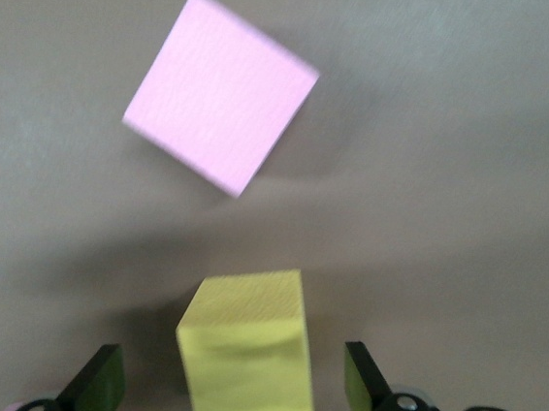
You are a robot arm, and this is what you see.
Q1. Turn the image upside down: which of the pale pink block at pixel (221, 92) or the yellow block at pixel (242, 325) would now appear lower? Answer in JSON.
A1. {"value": "the pale pink block"}

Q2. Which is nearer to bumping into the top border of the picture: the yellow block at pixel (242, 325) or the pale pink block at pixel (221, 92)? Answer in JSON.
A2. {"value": "the pale pink block"}

